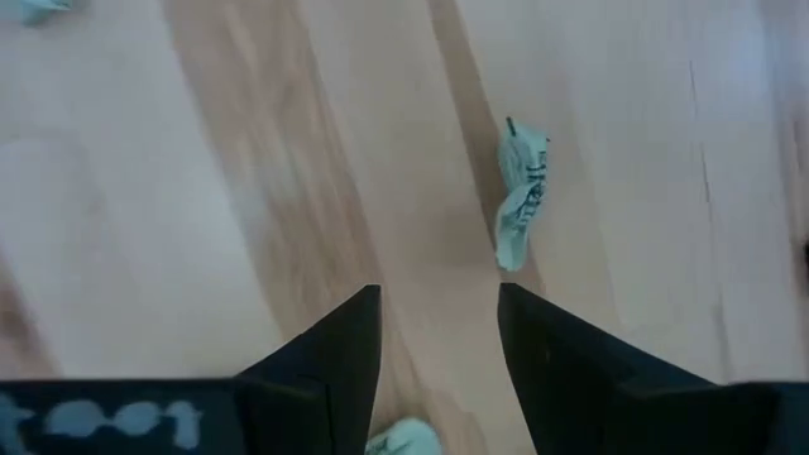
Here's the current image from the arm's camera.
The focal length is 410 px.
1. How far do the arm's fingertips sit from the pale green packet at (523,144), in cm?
7 centimeters
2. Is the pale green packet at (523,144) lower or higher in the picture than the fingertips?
higher
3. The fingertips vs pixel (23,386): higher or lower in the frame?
higher
